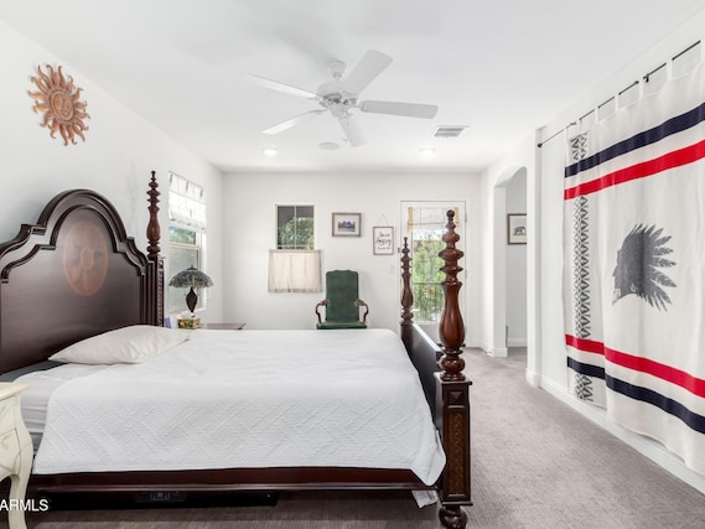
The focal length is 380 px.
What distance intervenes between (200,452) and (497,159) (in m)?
4.65

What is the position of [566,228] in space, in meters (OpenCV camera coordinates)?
(1.75, -0.29, 3.13)

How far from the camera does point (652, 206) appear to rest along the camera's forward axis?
7.38ft

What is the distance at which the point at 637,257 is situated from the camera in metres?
2.36

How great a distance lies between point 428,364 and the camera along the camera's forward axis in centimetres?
228

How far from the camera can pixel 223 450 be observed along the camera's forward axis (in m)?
1.75

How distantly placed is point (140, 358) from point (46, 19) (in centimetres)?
199

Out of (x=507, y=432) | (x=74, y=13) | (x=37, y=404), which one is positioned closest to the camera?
(x=37, y=404)

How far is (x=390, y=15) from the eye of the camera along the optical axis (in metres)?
2.10

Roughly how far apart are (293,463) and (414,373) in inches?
29.3

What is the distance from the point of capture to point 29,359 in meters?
2.17

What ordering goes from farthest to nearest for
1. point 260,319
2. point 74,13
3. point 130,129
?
point 260,319 > point 130,129 > point 74,13

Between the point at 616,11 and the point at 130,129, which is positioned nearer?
the point at 616,11

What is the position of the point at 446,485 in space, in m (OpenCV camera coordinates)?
(0.44, 1.02, 1.78)

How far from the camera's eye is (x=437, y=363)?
6.45ft

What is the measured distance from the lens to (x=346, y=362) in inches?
91.1

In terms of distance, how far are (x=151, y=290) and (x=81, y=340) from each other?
78 centimetres

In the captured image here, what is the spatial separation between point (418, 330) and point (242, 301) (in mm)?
3360

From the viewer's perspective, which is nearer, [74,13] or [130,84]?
[74,13]

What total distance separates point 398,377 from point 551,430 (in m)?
1.71

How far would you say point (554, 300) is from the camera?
3534 millimetres

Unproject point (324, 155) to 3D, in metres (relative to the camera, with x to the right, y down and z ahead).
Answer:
(-0.34, -1.34, 4.72)

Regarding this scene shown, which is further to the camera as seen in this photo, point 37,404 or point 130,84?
point 130,84
